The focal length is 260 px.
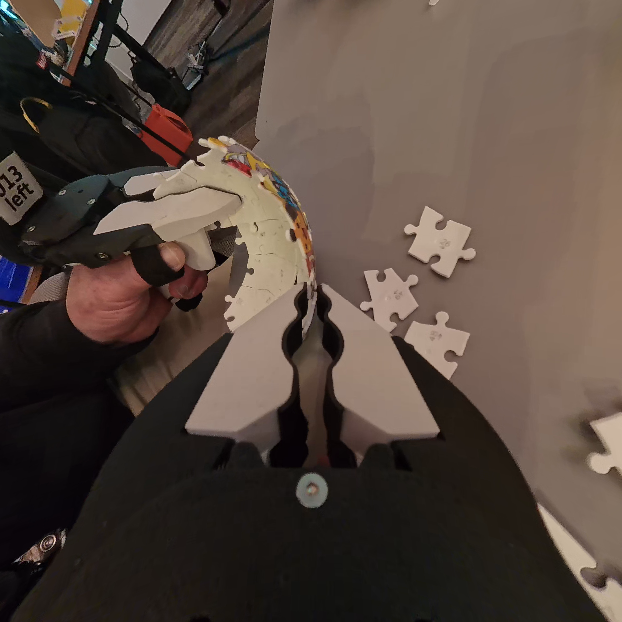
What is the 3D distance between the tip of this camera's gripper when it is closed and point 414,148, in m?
0.107

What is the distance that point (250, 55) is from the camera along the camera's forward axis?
192.9 centimetres

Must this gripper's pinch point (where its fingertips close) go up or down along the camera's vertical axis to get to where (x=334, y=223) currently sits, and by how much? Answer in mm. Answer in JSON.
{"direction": "up", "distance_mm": 47}

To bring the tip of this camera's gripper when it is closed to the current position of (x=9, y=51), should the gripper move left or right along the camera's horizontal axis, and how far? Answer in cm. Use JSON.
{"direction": "left", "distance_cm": 95.0}

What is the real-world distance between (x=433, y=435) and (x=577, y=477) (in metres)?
0.075

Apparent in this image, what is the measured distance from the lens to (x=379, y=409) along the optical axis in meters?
0.069

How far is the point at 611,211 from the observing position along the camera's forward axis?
10.2 cm

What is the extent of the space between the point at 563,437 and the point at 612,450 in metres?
0.013

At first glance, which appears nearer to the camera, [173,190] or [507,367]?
[507,367]

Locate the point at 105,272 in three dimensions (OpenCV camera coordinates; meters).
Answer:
(-0.152, -0.029, 0.193)

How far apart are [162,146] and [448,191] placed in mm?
2505

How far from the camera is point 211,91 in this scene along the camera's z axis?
2209 millimetres

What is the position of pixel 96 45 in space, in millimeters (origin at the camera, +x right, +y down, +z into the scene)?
(-1433, -1773, 1745)

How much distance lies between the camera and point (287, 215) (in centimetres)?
12.6

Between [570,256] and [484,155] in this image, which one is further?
[484,155]

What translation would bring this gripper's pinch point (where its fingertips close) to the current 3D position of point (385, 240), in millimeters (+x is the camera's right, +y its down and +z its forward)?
(45, -28, 5)

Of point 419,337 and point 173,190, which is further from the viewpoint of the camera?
point 173,190

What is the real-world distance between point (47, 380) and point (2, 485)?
0.292 ft

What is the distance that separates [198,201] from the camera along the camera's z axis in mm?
164

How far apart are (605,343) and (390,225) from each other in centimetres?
10.7

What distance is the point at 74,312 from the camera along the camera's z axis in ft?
0.715

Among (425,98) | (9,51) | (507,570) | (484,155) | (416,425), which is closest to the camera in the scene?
(507,570)

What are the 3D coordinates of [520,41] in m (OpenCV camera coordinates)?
(0.111, -0.143, 0.139)

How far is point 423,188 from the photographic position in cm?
15.2

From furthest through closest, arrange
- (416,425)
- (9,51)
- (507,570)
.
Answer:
(9,51)
(416,425)
(507,570)

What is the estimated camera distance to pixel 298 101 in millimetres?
266
